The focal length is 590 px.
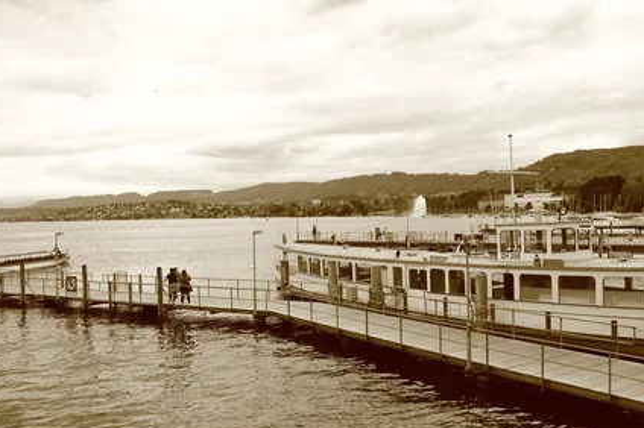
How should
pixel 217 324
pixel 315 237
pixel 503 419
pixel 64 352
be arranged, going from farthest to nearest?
pixel 315 237 > pixel 217 324 > pixel 64 352 > pixel 503 419

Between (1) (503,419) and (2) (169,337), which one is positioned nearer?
(1) (503,419)

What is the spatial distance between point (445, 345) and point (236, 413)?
8.22 metres

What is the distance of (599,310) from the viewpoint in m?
21.4

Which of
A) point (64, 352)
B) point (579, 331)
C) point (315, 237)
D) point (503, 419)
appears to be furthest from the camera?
point (315, 237)

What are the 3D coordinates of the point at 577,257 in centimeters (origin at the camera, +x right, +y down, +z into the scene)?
(1032, 176, 2440)

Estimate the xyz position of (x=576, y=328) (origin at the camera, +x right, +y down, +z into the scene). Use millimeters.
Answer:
(9201, 4163, 21917)

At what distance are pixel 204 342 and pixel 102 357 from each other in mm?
4849

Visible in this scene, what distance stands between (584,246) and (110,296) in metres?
26.6

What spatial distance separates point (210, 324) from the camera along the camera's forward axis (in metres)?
33.2

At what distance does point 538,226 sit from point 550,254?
1190mm

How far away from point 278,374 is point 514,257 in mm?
10838

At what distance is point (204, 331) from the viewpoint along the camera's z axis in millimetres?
31466

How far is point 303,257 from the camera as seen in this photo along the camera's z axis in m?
37.0

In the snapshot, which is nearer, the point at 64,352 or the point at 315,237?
the point at 64,352

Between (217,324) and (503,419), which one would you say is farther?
(217,324)

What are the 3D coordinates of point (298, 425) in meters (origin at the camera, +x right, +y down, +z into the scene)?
(-0.72, 6.43, 18.05)

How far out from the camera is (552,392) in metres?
19.8

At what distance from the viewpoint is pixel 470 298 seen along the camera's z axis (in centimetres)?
2233

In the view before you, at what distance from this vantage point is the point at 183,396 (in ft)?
69.2

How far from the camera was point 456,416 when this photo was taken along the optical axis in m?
18.6

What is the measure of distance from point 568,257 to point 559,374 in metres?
6.83

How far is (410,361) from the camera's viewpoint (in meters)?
24.3
